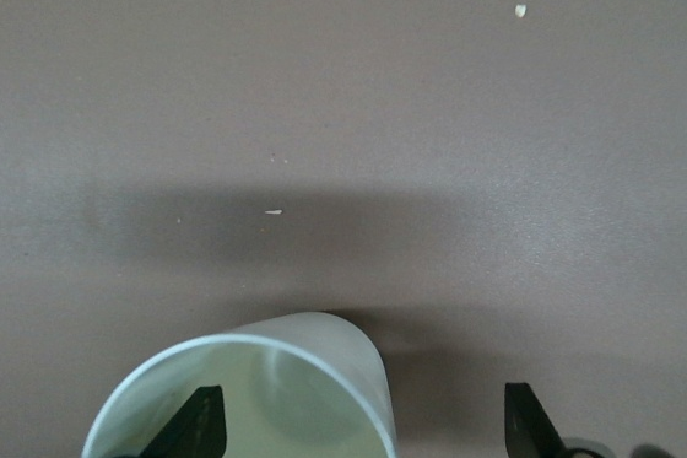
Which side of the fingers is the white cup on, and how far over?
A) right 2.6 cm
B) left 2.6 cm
B) left 2.6 cm
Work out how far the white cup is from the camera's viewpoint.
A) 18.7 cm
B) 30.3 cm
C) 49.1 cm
A) 18.7 cm
